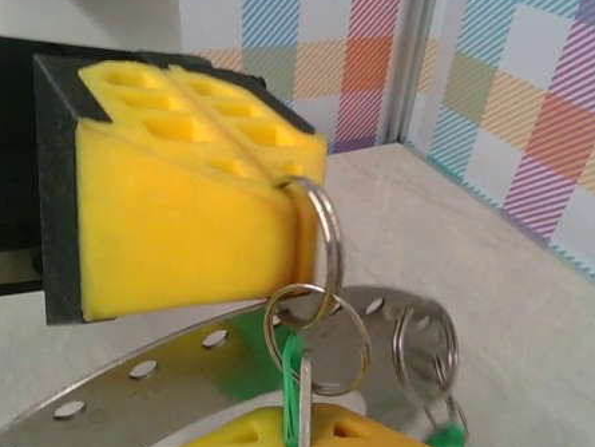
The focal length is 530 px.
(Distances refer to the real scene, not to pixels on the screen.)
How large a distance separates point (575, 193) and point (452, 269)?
0.196m

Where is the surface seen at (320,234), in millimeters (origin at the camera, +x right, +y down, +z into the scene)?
(4, 2, 83)

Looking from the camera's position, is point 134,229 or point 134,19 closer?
point 134,229

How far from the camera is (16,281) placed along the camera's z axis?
0.444ft

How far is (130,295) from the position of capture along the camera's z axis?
8.4 cm

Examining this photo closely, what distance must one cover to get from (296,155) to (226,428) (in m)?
0.049

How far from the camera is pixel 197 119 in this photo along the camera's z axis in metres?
0.096

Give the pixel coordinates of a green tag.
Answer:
[451, 426]

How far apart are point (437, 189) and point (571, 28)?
0.264 meters

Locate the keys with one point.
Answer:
(304, 387)

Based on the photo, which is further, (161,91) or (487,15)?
(487,15)

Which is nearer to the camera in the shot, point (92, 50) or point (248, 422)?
point (248, 422)

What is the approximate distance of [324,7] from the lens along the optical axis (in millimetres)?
768

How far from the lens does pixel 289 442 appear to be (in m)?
0.076

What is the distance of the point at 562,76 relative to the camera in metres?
0.655

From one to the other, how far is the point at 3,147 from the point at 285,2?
0.681 metres

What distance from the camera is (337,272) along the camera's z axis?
80 millimetres

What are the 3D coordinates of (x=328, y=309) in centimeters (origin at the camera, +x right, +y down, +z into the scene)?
(0.5, 1.3, 8.1)

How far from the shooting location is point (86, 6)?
137 mm
